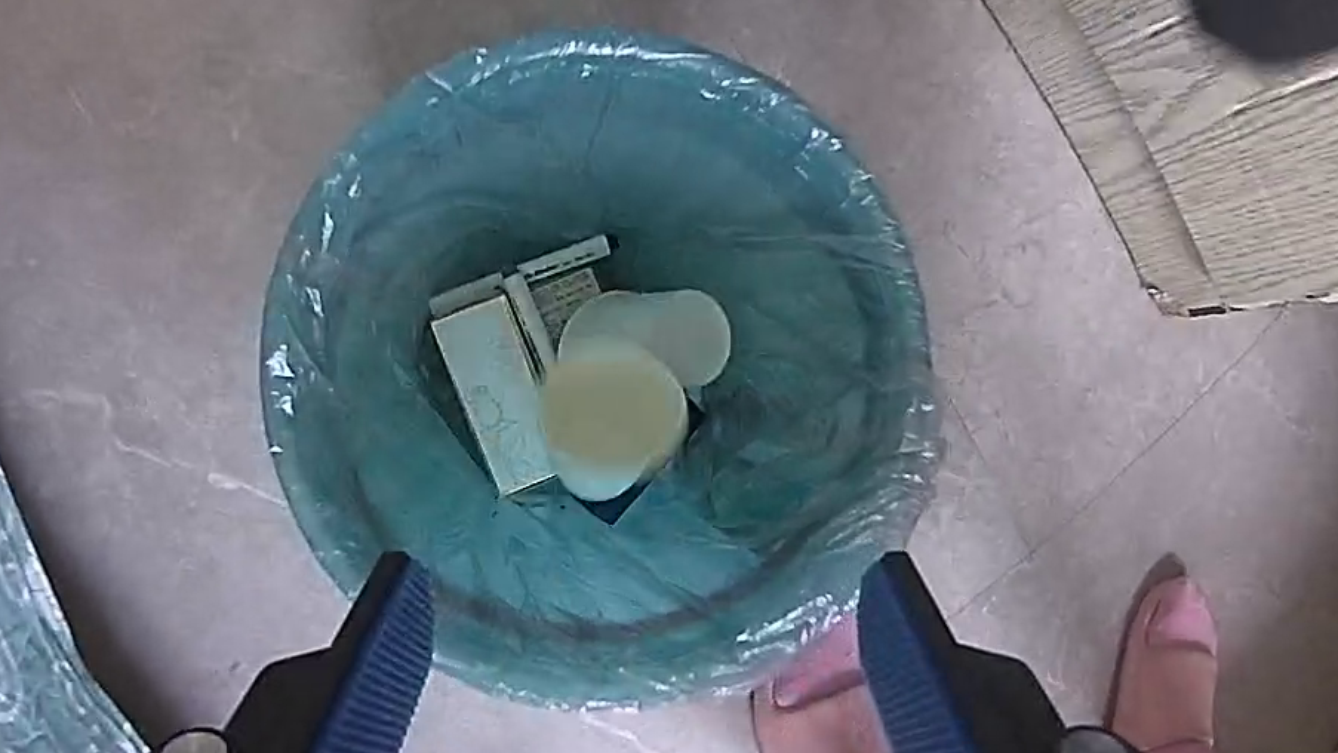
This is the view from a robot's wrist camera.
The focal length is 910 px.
(1) Going by the picture, should the bin at pixel (x=347, y=461) be shifted left or right to make it less off-centre?
Solution: right
(2) Should a rope on the bin at pixel (x=347, y=461) be pulled rightwards to centre it in the frame?
Solution: yes
